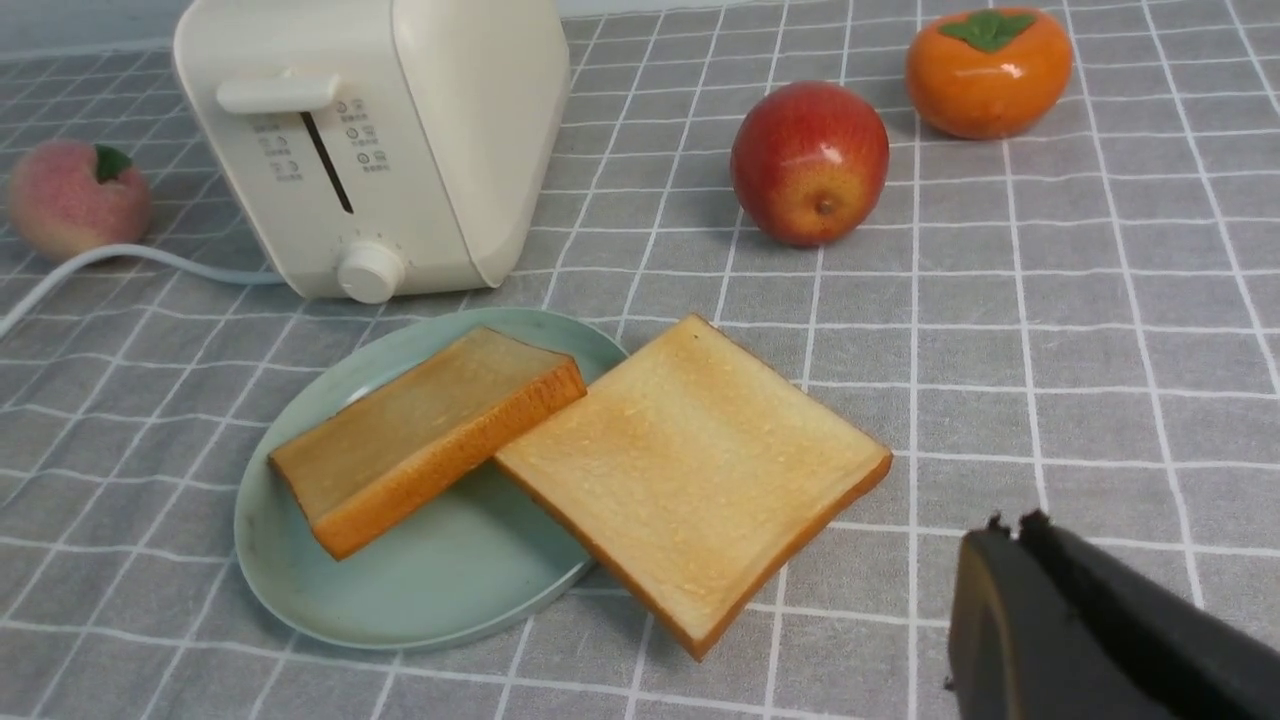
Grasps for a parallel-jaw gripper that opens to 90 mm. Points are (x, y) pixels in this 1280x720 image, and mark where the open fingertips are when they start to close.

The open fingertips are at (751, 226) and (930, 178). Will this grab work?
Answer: No

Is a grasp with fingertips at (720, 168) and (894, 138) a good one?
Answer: Yes

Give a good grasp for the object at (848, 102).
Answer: [[728, 185], [893, 135]]

